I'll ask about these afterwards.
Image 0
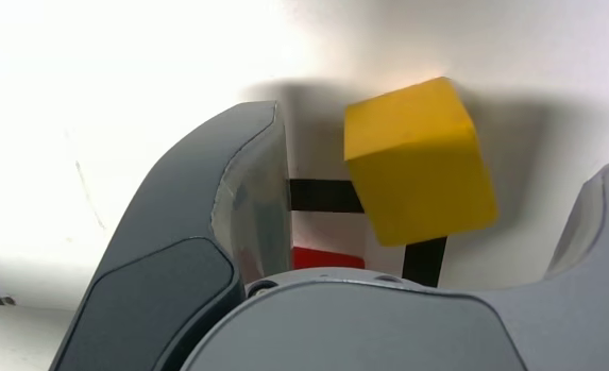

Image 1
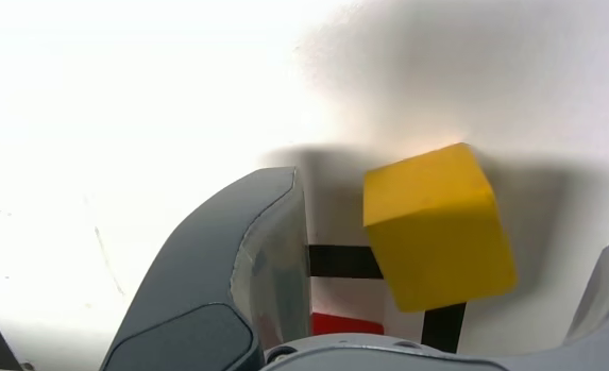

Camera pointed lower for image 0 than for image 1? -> yes
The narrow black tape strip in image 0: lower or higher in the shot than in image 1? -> higher
